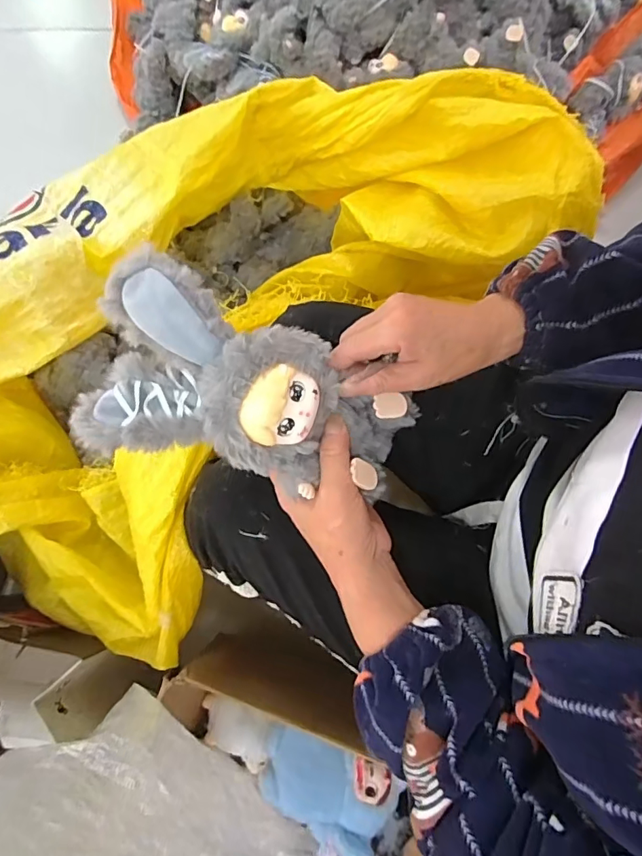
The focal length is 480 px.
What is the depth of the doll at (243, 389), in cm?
31.6
